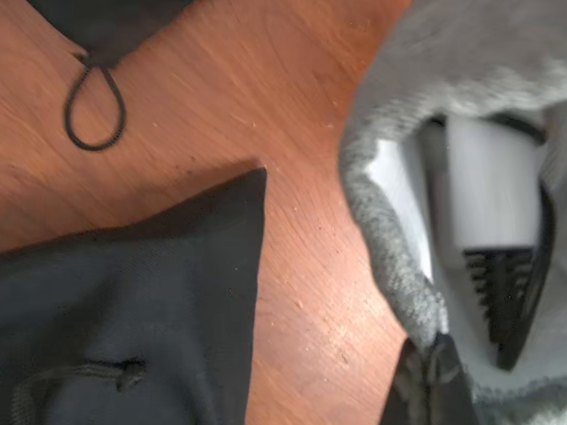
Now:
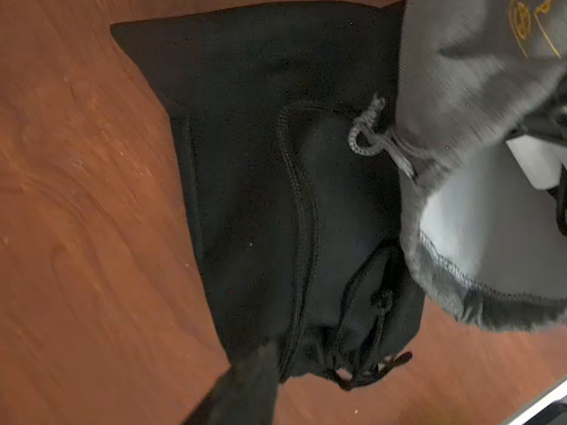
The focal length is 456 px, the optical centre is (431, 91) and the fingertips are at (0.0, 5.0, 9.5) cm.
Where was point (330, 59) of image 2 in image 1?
[88, 305]
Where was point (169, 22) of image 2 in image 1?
out of view
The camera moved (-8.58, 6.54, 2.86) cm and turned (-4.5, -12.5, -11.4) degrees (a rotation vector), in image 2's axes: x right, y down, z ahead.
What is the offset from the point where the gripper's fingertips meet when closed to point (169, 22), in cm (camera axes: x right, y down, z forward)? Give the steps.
In image 1: out of view, so can't triangulate
Depth ≈ 26.2 cm
Right of the camera ≈ -15.0 cm
Down from the camera ≈ -3.7 cm
From the fingertips = (right, down, depth) − fingertips = (-15.0, -3.7, 26.2) − (0.0, 5.0, 9.5) = (-15.0, -8.7, 16.7) cm
Would closing now pinch that exact spot? no
